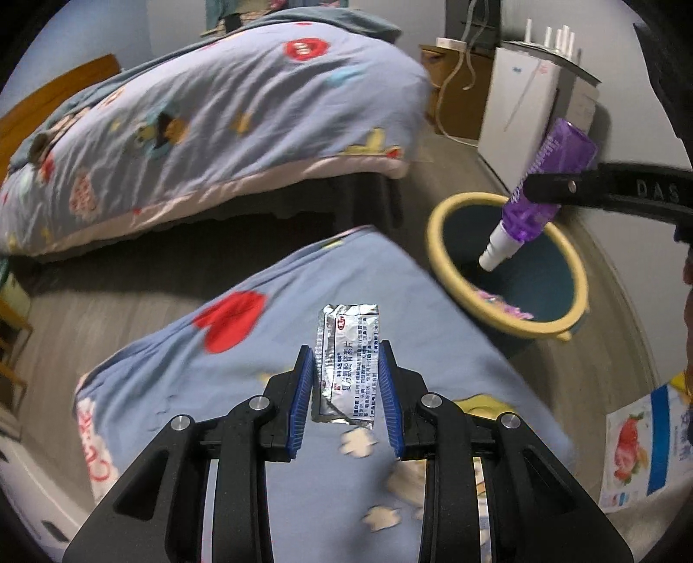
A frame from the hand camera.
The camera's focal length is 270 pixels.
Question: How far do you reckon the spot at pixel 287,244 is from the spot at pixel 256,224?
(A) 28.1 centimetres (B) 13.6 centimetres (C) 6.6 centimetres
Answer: B

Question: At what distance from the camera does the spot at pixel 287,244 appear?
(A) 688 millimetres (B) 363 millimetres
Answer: A

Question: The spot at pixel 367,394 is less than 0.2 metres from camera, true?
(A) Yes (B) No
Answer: A

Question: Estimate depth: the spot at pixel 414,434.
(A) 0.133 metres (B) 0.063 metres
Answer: B

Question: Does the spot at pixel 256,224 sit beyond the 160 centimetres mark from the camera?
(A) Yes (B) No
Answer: B

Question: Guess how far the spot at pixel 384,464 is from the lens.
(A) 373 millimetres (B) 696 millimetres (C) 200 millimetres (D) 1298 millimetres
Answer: C

